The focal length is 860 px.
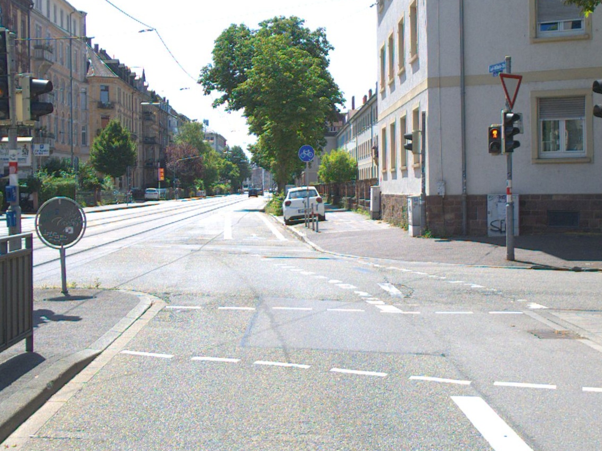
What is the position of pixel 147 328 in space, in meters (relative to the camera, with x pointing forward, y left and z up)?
(9.52, 1.70, -1.09)

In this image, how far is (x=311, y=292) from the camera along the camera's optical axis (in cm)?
1288

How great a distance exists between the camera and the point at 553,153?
22.5 m

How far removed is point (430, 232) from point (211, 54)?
43.2 metres

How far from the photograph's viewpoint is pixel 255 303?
1152 cm

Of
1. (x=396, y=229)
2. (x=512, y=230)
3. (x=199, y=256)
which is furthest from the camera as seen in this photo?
(x=396, y=229)

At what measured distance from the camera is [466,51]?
2291 centimetres

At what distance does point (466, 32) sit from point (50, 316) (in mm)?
15890

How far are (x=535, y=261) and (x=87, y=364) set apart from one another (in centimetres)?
1249

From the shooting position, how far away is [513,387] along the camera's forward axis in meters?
6.87

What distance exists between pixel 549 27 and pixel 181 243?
12553mm

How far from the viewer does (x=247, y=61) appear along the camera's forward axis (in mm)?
59130

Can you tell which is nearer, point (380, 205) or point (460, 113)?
point (460, 113)

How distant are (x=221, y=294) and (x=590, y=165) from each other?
13.2 m

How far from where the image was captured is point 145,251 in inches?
809

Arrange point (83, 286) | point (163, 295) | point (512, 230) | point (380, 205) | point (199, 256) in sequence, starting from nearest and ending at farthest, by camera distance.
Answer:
point (163, 295) → point (83, 286) → point (199, 256) → point (512, 230) → point (380, 205)

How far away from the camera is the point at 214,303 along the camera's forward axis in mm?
11461

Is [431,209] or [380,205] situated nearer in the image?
[431,209]

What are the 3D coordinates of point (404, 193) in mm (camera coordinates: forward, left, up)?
(28166, -3390, 1012)

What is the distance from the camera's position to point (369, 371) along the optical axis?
7.46 meters

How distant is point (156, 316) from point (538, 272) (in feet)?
26.4

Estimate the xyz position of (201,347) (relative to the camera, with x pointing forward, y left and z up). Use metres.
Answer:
(8.44, 0.97, -1.13)

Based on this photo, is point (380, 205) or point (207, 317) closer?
point (207, 317)
